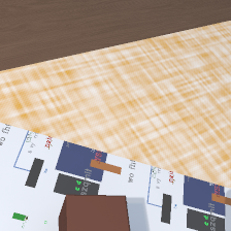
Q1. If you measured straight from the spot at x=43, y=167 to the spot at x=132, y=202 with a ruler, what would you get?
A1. 6.0 cm

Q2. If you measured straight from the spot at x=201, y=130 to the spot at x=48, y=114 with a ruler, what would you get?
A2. 12.8 cm

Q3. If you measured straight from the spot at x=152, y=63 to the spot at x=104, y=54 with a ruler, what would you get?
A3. 4.6 cm

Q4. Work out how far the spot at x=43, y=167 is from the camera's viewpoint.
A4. 22.5 cm

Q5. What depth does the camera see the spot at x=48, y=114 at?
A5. 27.3 cm

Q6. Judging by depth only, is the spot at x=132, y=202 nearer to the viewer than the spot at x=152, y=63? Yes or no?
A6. yes

